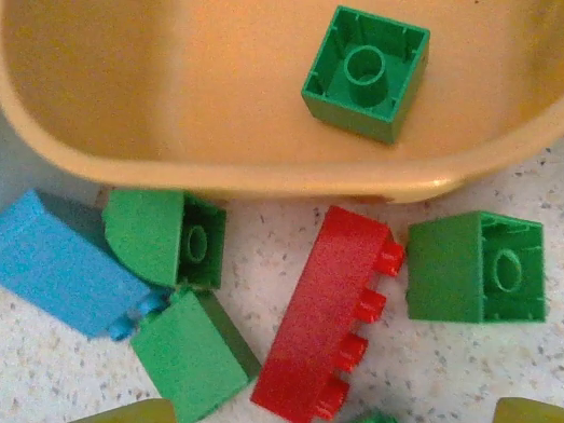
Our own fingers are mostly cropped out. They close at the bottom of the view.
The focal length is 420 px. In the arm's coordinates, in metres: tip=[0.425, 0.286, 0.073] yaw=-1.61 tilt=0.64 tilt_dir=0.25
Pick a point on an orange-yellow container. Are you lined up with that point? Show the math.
Orange-yellow container: pixel (133, 92)
Going straight down, the gripper lands at: (366, 385)
Offset right in the picture ≈ -0.082 m
Offset up in the picture ≈ 0.108 m
Picture right, in the arm's axes = (cos(yaw), sin(yaw)) = (cos(-1.61), sin(-1.61)) = (-0.039, -0.999)
Picture up, in the arm's axes = (-sin(yaw), cos(yaw)) = (0.999, -0.039)
Move = offset right × picture right + offset up × picture up = -0.082 × (-0.039, -0.999) + 0.108 × (0.999, -0.039) = (0.111, 0.078) m
New position = tip + move = (0.425, 0.286) + (0.111, 0.078) = (0.536, 0.364) m
Distance to move = √(0.111² + 0.078²) = 0.136 m
Lined up (within 0.02 m)? 0.136 ≥ 0.02, so no
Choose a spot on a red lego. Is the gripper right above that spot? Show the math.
Red lego: pixel (317, 344)
Going straight down, the gripper lands at: (366, 385)
Offset right in the picture ≈ -0.012 m
Offset up in the picture ≈ 0.015 m
Picture right, in the arm's axes = (cos(yaw), sin(yaw)) = (cos(-1.61), sin(-1.61)) = (-0.039, -0.999)
Picture up, in the arm's axes = (-sin(yaw), cos(yaw)) = (0.999, -0.039)
Move = offset right × picture right + offset up × picture up = -0.012 × (-0.039, -0.999) + 0.015 × (0.999, -0.039) = (0.015, 0.011) m
New position = tip + move = (0.425, 0.286) + (0.015, 0.011) = (0.440, 0.297) m
Distance to move = √(0.015² + 0.011²) = 0.019 m
Lined up (within 0.02 m)? 0.019 < 0.02, so yes
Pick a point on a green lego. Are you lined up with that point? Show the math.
Green lego: pixel (362, 81)
Going straight down, the gripper lands at: (366, 385)
Offset right in the picture ≈ 0.004 m
Offset up in the picture ≈ 0.096 m
Picture right, in the arm's axes = (cos(yaw), sin(yaw)) = (cos(-1.61), sin(-1.61)) = (-0.039, -0.999)
Picture up, in the arm's axes = (-sin(yaw), cos(yaw)) = (0.999, -0.039)
Move = offset right × picture right + offset up × picture up = 0.004 × (-0.039, -0.999) + 0.096 × (0.999, -0.039) = (0.096, -0.008) m
New position = tip + move = (0.425, 0.286) + (0.096, -0.008) = (0.521, 0.278) m
Distance to move = √(0.096² + (-0.008)²) = 0.096 m
Lined up (within 0.02 m)? 0.096 ≥ 0.02, so no
